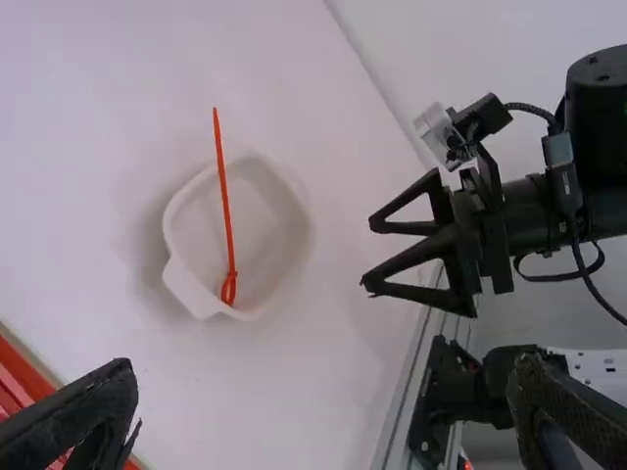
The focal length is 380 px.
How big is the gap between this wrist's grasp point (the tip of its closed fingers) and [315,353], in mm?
382

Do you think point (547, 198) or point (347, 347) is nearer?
point (547, 198)

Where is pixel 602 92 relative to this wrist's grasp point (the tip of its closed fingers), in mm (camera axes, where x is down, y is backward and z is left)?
(-118, -122, -160)

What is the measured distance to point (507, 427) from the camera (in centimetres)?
44.7

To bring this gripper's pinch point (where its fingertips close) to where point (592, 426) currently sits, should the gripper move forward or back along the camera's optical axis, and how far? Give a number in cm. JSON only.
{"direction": "back", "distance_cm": 2.8}

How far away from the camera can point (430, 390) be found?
0.527 metres

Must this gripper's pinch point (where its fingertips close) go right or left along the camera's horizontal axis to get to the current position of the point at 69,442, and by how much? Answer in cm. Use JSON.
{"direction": "left", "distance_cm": 4.7}

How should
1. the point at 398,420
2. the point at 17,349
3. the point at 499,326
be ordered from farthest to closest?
1. the point at 499,326
2. the point at 398,420
3. the point at 17,349

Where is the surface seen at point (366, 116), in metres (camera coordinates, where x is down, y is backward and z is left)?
(-0.259, -0.808, -0.095)

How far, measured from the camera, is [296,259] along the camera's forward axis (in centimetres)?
45.5

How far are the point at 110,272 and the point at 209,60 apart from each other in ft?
1.068

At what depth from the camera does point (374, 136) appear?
0.803 meters

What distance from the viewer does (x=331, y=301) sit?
0.519 metres

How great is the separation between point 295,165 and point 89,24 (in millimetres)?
288

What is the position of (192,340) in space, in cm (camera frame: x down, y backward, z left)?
(9.4, -35.4, 12.0)

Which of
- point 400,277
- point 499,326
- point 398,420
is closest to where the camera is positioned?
point 398,420

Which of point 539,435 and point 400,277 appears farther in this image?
point 400,277

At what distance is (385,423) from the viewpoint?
20.06 inches

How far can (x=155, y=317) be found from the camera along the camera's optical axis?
336 millimetres

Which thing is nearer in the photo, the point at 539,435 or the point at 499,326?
the point at 539,435

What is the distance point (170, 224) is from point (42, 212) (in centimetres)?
9.5

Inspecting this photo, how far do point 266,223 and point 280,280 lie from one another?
8.1cm

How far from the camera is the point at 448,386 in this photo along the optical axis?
51.1 centimetres

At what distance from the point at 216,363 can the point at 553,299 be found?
0.986 meters

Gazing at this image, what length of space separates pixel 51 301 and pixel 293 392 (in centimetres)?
25.0

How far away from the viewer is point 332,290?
0.528 metres

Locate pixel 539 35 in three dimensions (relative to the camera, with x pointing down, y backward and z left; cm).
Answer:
(-39.5, -73.6, -42.3)
